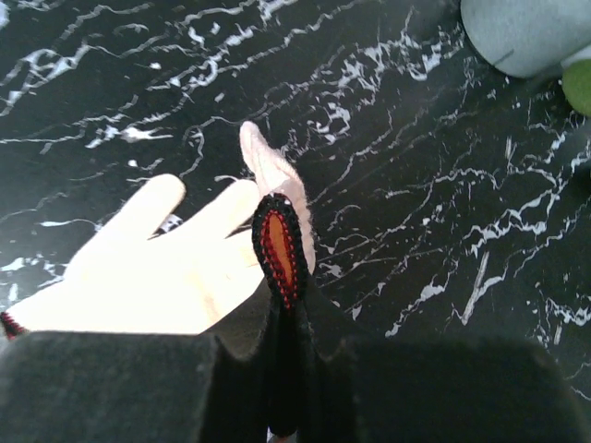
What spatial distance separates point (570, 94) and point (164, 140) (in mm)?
472

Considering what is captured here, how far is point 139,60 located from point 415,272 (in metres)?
0.313

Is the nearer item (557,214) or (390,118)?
(390,118)

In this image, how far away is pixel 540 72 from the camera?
16.85 inches

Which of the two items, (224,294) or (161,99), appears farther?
(161,99)

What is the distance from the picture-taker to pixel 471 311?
1.163 ft

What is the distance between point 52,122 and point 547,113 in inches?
20.58

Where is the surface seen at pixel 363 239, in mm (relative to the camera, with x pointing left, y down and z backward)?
(-62, 13, -336)

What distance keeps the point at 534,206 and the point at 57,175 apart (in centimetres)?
46.8

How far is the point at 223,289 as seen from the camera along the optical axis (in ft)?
0.934

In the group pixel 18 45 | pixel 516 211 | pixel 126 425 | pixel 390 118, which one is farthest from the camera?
pixel 516 211

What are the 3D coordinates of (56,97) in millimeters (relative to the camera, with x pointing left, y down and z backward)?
(191, -102, -285)

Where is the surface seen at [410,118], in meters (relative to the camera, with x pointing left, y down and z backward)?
(-0.119, -0.112, -0.376)

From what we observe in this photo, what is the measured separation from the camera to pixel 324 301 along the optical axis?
0.332 feet

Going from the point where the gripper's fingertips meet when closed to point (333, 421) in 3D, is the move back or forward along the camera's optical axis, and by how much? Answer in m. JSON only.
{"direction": "back", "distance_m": 0.110}

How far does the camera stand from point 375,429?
1.11 inches

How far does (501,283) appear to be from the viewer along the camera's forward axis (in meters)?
0.371

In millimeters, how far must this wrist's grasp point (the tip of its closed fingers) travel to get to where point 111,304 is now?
177

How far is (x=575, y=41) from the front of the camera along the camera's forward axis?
37.2 centimetres

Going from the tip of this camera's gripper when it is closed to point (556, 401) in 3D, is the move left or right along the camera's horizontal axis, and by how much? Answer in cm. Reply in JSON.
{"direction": "right", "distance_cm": 2.4}

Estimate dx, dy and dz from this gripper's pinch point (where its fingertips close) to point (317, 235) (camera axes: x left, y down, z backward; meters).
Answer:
(-0.021, -0.010, -0.176)

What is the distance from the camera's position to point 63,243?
0.268 meters

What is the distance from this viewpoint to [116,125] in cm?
29.4

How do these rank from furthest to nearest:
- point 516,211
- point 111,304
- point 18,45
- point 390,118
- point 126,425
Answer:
1. point 516,211
2. point 390,118
3. point 18,45
4. point 111,304
5. point 126,425

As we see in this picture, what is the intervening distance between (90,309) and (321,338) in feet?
0.790

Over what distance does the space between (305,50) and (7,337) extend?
342 mm

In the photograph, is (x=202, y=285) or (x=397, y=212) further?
(x=397, y=212)
